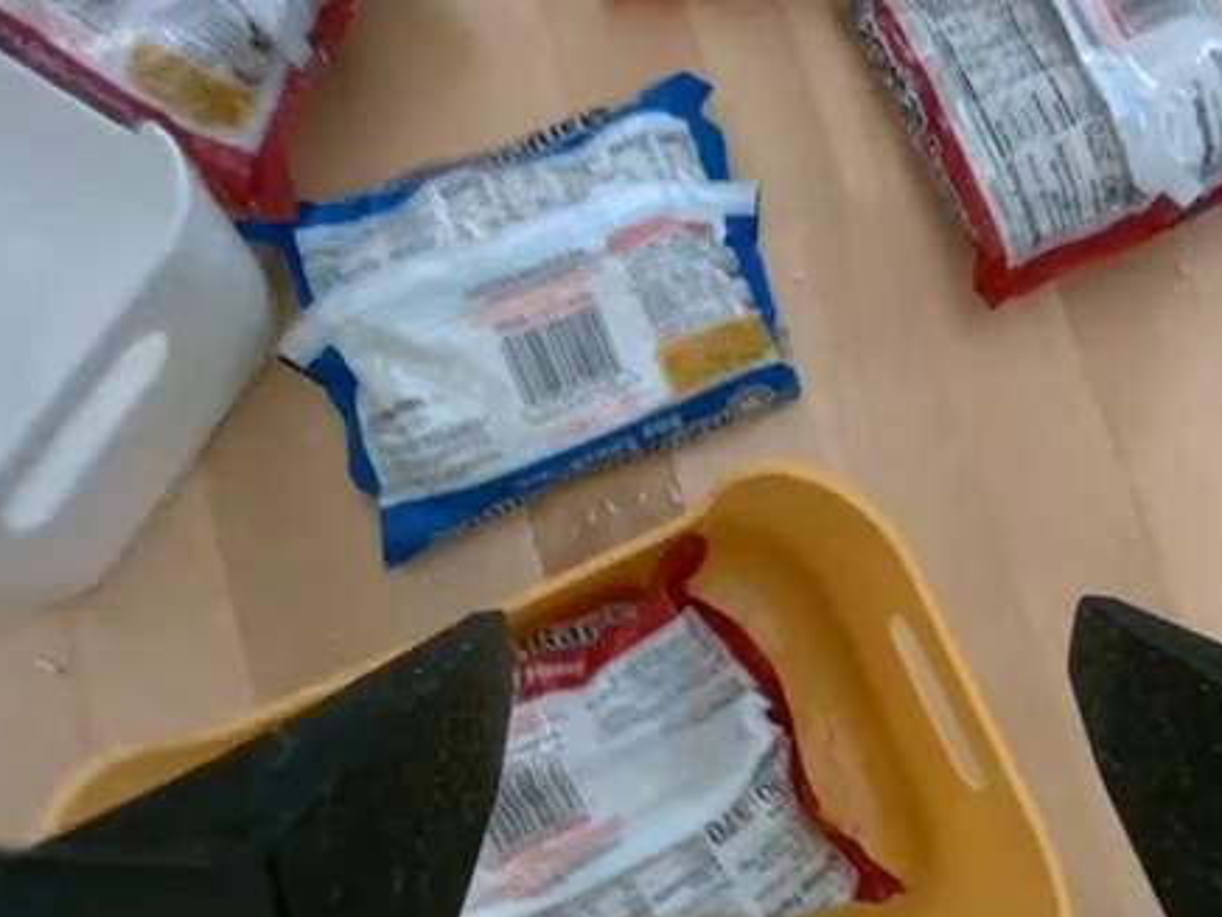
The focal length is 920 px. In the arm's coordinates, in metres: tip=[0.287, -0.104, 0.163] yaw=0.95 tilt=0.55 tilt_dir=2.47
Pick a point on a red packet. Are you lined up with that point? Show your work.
Red packet: pixel (634, 786)
Where the gripper would land: (723, 668)
Error right in the image: about -0.023 m
Error up in the image: about -0.030 m
Image right, in the arm's axes = (cos(yaw), sin(yaw)) = (cos(0.95), sin(0.95)) = (0.582, 0.813)
Image up, in the arm's axes = (-sin(yaw), cos(yaw)) = (-0.813, 0.582)
Move = error right * image right + error up * image up = -0.023 * (0.582, 0.813) + (-0.030) * (-0.813, 0.582) = (0.011, -0.036) m
Goal = tip + move = (0.287, -0.104) + (0.011, -0.036) = (0.298, -0.140) m
Length of the move = sqrt(0.011^2 + (-0.036)^2) = 0.038 m
Lined up (within 0.02 m)? 0.038 >= 0.02, so no
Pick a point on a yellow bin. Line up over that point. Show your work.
Yellow bin: pixel (931, 713)
Where the gripper would land: (723, 668)
Error right in the image: about 0.053 m
Error up in the image: about -0.012 m
Image right, in the arm's axes = (cos(yaw), sin(yaw)) = (cos(0.95), sin(0.95)) = (0.582, 0.813)
Image up, in the arm's axes = (-sin(yaw), cos(yaw)) = (-0.813, 0.582)
Move = error right * image right + error up * image up = 0.053 * (0.582, 0.813) + (-0.012) * (-0.813, 0.582) = (0.041, 0.036) m
Goal = tip + move = (0.287, -0.104) + (0.041, 0.036) = (0.328, -0.068) m
Length of the move = sqrt(0.041^2 + 0.036^2) = 0.055 m
Lined up already (within 0.02 m)? 0.055 >= 0.02, so no
